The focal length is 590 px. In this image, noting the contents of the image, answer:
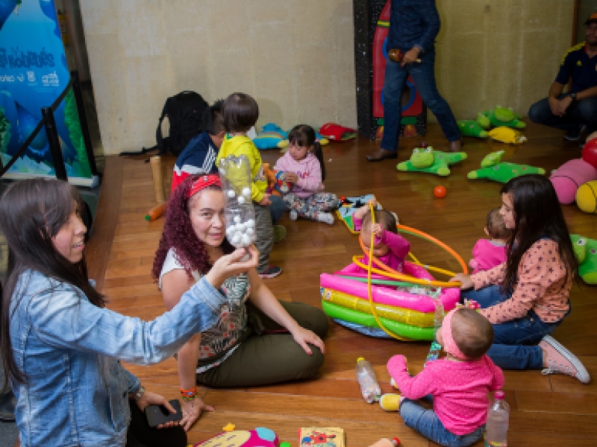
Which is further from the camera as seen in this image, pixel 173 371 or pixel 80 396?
pixel 173 371

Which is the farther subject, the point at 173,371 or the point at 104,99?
the point at 104,99

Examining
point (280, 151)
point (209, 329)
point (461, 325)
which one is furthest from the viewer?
point (280, 151)

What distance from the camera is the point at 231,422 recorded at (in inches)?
95.0

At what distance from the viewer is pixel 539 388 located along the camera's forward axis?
8.22 ft

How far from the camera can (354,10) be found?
244 inches

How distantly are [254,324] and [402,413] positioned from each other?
30.7 inches

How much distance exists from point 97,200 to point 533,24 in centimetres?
493

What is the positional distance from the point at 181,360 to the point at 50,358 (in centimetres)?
77

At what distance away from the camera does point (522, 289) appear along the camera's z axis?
8.45 feet

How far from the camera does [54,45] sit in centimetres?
484

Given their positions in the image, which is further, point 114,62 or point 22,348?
point 114,62

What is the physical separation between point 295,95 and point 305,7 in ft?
3.02

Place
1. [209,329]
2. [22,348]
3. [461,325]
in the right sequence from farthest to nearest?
[209,329]
[461,325]
[22,348]

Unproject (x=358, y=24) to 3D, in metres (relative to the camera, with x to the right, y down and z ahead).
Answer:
(0.62, -2.07, 6.09)

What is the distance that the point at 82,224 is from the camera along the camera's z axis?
165cm

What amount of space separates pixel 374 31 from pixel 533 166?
2.05 metres

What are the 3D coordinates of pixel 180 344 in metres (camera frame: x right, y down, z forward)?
(-0.31, 0.32, 1.57)

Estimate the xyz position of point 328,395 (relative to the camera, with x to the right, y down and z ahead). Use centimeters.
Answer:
(13, 75, 256)

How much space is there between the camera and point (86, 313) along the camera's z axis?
5.00ft

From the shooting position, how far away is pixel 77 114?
5207 mm

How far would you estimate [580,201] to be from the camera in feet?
13.6

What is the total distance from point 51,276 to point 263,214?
2218 millimetres
